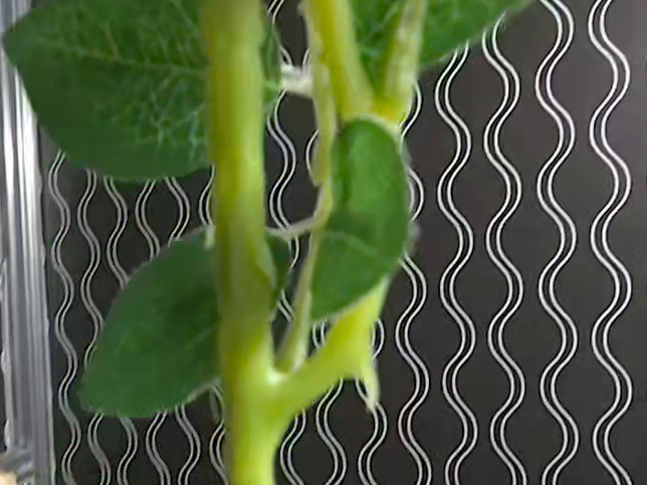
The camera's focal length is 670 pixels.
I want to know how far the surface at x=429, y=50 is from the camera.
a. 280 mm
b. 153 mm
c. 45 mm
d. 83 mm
d. 83 mm

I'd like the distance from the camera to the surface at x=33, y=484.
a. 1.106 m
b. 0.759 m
b. 0.759 m

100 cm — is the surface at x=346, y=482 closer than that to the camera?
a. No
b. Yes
b. Yes

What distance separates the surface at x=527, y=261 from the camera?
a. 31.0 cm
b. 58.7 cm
b. 58.7 cm

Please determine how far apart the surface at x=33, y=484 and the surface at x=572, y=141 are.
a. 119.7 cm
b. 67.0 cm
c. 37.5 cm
b. 67.0 cm

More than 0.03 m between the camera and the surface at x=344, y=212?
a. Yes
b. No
a. Yes

